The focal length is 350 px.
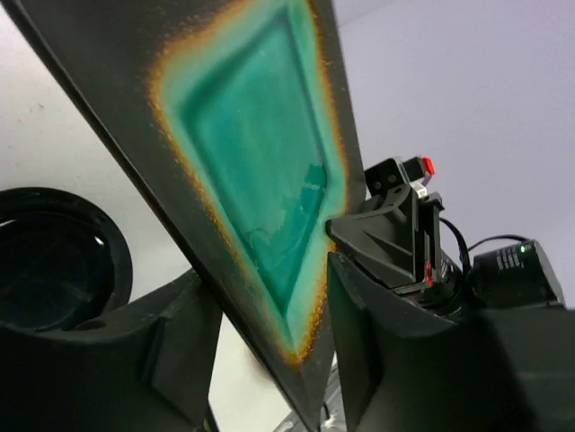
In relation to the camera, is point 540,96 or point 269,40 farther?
point 540,96

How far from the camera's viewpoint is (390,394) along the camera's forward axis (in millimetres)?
62

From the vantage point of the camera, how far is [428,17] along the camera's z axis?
27.68 inches

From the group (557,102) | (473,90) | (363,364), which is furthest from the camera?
(473,90)

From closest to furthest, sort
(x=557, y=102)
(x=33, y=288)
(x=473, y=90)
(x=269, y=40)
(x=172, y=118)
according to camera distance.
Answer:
(x=172, y=118)
(x=269, y=40)
(x=33, y=288)
(x=557, y=102)
(x=473, y=90)

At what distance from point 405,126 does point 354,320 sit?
74.1cm

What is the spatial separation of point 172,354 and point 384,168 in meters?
0.313

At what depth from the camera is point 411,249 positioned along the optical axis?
0.274 metres

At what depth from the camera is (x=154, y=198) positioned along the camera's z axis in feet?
0.312

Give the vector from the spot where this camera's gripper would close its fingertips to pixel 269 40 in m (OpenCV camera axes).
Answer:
(-0.003, -0.099, 0.012)

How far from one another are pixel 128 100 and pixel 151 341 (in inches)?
2.34

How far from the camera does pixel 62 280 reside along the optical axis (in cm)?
29.7

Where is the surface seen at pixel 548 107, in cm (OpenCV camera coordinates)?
(46.3, -20.3, 62.1)

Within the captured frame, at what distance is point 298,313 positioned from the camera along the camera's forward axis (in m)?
0.187

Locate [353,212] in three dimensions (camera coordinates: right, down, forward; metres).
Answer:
(0.053, -0.007, 0.294)

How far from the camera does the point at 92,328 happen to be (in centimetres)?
7.0

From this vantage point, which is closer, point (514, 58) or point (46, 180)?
point (46, 180)

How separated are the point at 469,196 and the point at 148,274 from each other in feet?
2.034

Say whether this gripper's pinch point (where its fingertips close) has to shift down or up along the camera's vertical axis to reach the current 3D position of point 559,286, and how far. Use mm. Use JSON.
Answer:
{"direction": "down", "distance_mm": 39}

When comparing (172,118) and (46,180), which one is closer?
(172,118)

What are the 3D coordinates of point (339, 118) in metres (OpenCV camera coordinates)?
(0.036, -0.074, 0.253)

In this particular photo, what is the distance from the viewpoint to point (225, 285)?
0.123 meters

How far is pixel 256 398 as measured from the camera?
0.484 metres

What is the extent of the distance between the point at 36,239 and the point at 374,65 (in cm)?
72.0

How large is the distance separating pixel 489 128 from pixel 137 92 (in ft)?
2.406

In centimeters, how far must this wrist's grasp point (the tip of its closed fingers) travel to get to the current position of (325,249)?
8.8

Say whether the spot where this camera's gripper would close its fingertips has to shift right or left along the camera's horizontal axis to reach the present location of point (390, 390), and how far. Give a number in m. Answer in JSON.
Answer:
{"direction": "right", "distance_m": 0.023}
